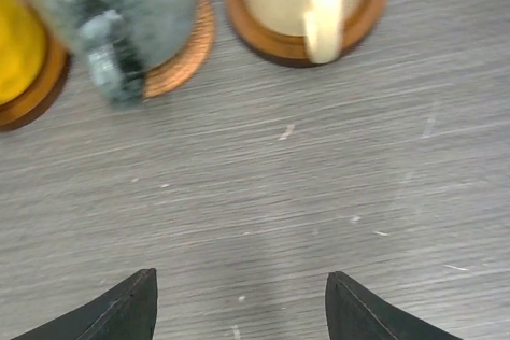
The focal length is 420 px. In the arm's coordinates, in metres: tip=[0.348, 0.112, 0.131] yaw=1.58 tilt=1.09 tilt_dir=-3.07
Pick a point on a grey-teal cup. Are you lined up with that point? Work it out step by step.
Grey-teal cup: pixel (126, 19)
Going straight down, the gripper lands at: (268, 298)
Error right in the image ≈ -0.067 m
Error up in the image ≈ 0.144 m
Image right, in the arm's axes = (cos(yaw), sin(yaw)) = (cos(1.58), sin(1.58)) = (-0.009, 1.000)
Image up, in the arm's axes = (-sin(yaw), cos(yaw)) = (-1.000, -0.009)
Move = error right · image right + error up · image up = -0.067 · (-0.009, 1.000) + 0.144 · (-1.000, -0.009) = (-0.143, -0.068) m
Goal = tip + move = (0.348, 0.112) + (-0.143, -0.068) = (0.205, 0.044) m
Length of the move = √((-0.143)² + (-0.068)²) = 0.158 m
Lined up (within 0.02 m)? 0.158 ≥ 0.02, so no
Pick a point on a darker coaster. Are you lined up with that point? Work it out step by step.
Darker coaster: pixel (284, 50)
Going straight down, the gripper lands at: (268, 298)
Error right in the image ≈ 0.014 m
Error up in the image ≈ 0.161 m
Image right, in the arm's axes = (cos(yaw), sin(yaw)) = (cos(1.58), sin(1.58)) = (-0.009, 1.000)
Image up, in the arm's axes = (-sin(yaw), cos(yaw)) = (-1.000, -0.009)
Move = error right · image right + error up · image up = 0.014 · (-0.009, 1.000) + 0.161 · (-1.000, -0.009) = (-0.161, 0.013) m
Goal = tip + move = (0.348, 0.112) + (-0.161, 0.013) = (0.187, 0.125) m
Length of the move = √((-0.161)² + 0.013²) = 0.162 m
Lined up (within 0.02 m)? 0.162 ≥ 0.02, so no
